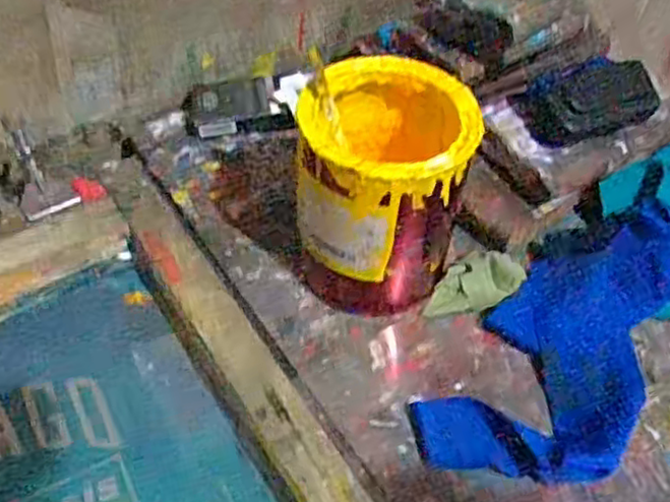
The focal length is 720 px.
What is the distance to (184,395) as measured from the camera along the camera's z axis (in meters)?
0.442

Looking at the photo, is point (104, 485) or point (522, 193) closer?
point (104, 485)

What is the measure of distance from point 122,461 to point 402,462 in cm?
16.2

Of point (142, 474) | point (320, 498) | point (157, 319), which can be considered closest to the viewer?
point (320, 498)

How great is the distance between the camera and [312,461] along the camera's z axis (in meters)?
0.385

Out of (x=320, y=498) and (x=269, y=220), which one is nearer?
(x=320, y=498)

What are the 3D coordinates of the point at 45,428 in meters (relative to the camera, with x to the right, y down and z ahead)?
(-0.170, 0.104, 0.430)

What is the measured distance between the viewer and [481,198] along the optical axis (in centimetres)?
52.6

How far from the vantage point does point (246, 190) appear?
1.804 feet

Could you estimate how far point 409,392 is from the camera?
45.3 centimetres

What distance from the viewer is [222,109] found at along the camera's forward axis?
59.1cm

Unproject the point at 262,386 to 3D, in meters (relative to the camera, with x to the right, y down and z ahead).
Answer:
(-0.041, 0.077, 0.410)

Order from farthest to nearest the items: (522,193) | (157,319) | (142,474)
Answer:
(522,193)
(157,319)
(142,474)

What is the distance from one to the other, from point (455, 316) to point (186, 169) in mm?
239

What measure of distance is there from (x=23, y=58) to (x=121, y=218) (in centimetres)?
14.0

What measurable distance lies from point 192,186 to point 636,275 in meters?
0.334

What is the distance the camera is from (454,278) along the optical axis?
49.4 centimetres

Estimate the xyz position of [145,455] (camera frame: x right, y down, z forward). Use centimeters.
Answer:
(-10.9, 11.8, 41.9)

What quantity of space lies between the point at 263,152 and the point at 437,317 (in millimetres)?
200

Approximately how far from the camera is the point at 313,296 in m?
0.497

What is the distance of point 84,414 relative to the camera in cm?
43.6

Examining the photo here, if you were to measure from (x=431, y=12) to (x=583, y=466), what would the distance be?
1.147 ft

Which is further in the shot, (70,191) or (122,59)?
(122,59)
